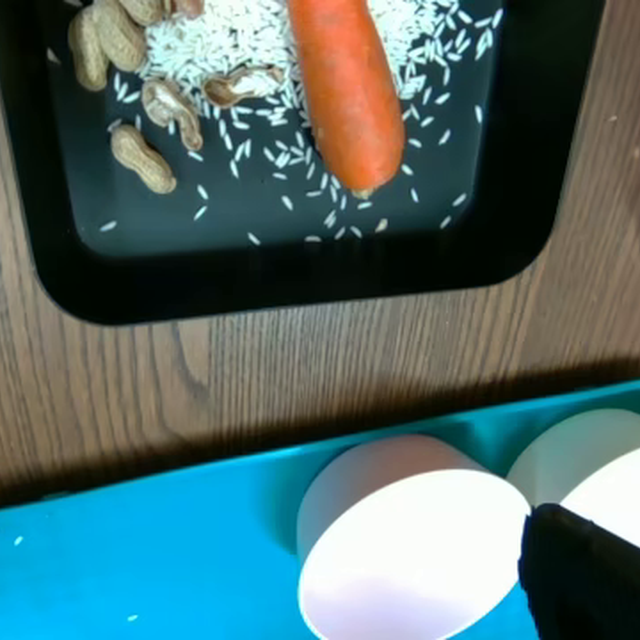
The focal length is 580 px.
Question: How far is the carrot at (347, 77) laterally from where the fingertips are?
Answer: 3.2 cm to the right, approximately.

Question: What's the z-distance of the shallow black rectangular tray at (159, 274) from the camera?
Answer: Close to 22.6 cm.

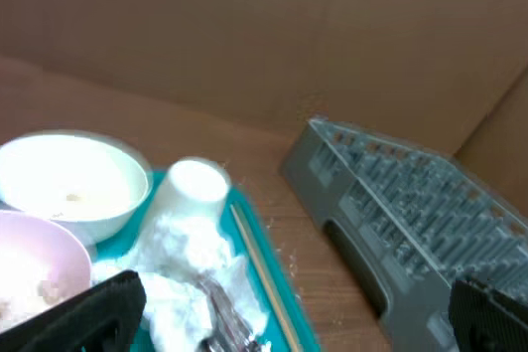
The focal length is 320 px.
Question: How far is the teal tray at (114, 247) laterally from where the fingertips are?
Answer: 16.9 cm to the left, approximately.

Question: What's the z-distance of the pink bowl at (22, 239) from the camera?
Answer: Close to 22.6 cm.

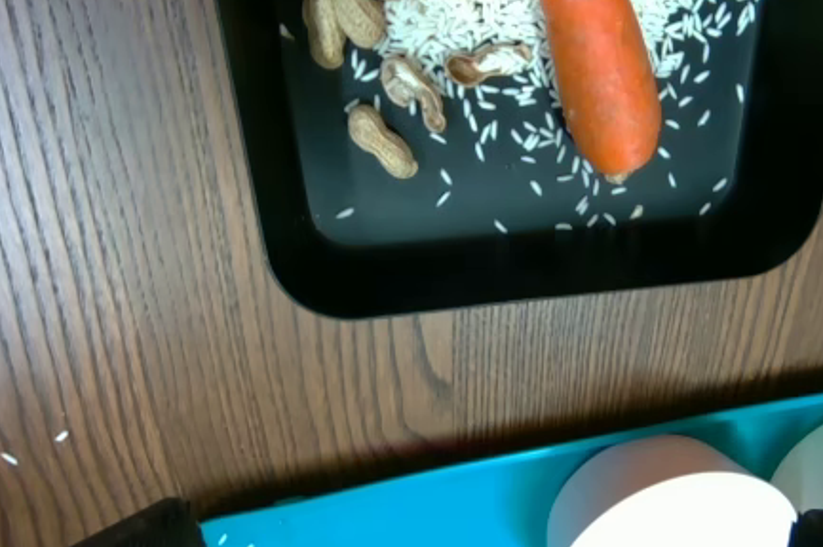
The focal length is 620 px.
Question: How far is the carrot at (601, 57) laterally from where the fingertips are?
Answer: 3.2 cm to the right, approximately.

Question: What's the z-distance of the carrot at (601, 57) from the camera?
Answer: Close to 18.6 cm.

